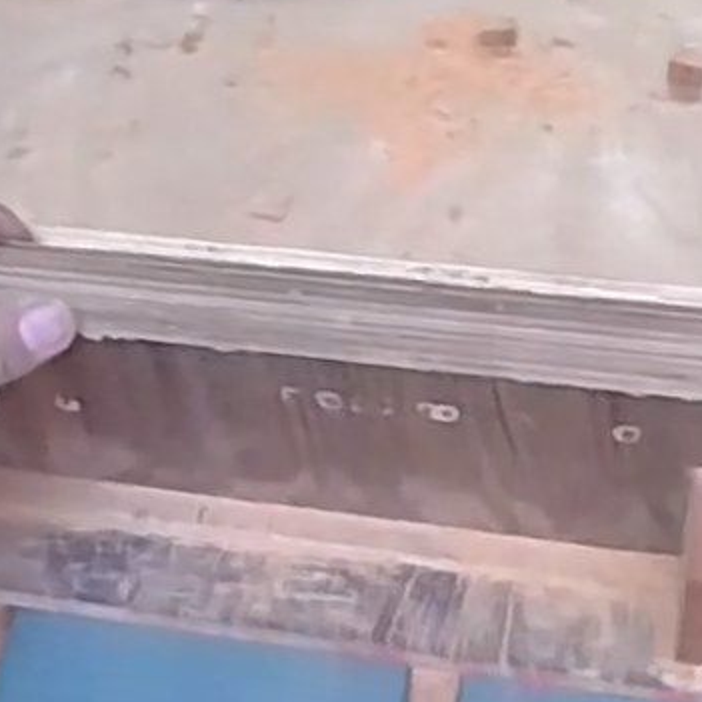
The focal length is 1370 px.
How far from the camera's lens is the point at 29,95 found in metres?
0.671

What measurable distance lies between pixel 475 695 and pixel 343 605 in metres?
0.057

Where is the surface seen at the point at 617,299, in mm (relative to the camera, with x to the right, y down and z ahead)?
(87, -17, 445)

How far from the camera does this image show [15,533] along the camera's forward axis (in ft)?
1.773

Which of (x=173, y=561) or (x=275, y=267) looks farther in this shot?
(x=173, y=561)

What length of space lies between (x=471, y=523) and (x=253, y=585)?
0.084 metres

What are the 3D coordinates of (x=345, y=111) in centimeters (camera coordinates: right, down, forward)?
(-0.3, -11.5, 65.1)

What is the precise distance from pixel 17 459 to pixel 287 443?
0.119 meters

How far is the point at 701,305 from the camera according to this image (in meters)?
0.441

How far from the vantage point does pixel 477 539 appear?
0.506m

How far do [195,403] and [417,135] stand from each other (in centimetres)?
21.0

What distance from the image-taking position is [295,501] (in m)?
0.511

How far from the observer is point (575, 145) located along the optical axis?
62.1cm

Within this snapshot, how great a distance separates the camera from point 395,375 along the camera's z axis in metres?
0.439

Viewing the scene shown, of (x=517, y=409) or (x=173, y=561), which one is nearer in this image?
(x=517, y=409)

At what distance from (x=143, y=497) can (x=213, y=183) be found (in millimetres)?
157

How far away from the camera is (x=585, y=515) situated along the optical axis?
483mm

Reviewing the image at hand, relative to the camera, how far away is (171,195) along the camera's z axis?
61.8 centimetres

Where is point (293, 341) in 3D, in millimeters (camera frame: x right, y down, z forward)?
(-18, -3, 441)

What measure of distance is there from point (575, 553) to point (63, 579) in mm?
191
